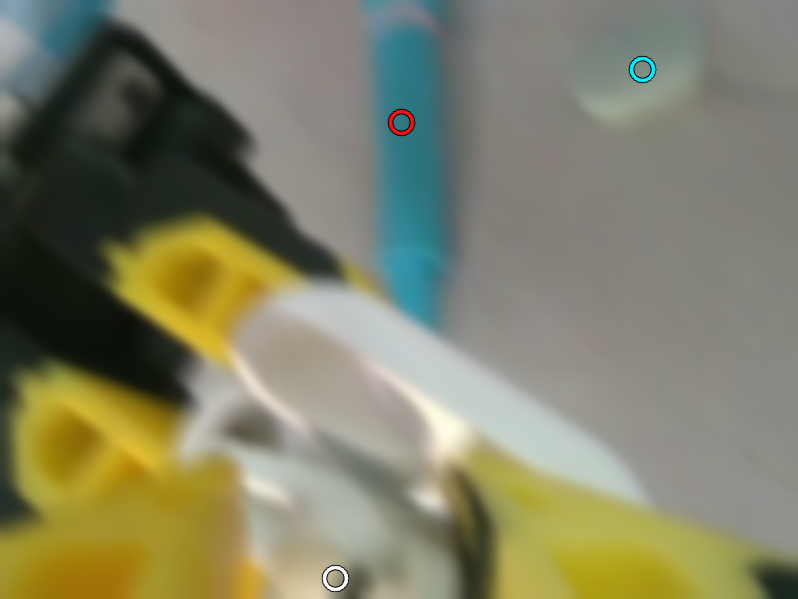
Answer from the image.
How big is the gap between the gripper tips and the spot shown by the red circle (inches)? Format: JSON {"answer_in": 11.5}
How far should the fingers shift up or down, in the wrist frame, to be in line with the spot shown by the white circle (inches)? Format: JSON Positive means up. {"up_in": -0.3}
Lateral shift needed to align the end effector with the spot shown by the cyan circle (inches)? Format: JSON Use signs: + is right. {"right_in": 5.2}
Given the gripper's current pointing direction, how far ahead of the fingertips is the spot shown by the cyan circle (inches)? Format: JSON {"answer_in": 10.0}
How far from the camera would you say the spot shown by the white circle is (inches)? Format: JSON {"answer_in": 3.6}
